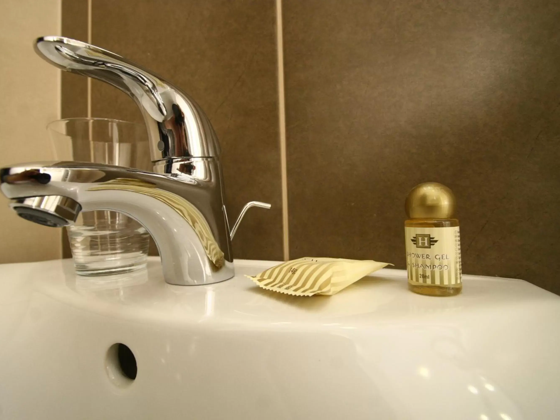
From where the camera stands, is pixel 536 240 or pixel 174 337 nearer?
pixel 174 337

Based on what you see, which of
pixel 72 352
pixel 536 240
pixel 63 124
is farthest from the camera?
pixel 63 124

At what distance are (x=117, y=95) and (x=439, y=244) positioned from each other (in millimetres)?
539

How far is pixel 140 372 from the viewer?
8.7 inches

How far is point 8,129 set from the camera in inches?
19.9

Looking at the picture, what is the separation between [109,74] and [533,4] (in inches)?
15.9

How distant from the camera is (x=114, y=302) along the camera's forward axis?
0.83 feet

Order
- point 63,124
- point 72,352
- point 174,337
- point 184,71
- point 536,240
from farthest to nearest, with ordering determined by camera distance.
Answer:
point 184,71, point 63,124, point 536,240, point 72,352, point 174,337

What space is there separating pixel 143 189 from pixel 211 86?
25cm

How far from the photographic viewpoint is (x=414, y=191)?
0.25m

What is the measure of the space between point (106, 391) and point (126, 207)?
0.48ft

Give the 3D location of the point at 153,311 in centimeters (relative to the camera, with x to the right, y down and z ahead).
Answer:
(-10, 8, 23)

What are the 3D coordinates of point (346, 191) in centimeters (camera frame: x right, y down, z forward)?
(8, -2, 37)

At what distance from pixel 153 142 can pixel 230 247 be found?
0.45ft

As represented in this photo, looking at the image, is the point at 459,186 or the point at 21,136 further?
the point at 21,136

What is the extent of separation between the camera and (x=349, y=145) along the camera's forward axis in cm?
37

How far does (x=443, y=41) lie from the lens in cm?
33

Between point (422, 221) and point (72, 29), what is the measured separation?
2.28 ft

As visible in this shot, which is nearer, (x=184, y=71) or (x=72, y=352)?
(x=72, y=352)

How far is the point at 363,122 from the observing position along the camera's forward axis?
37 centimetres

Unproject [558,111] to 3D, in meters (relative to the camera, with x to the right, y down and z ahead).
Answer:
(0.26, -0.09, 0.30)

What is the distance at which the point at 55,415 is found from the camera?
0.84 feet

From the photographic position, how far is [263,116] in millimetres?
415
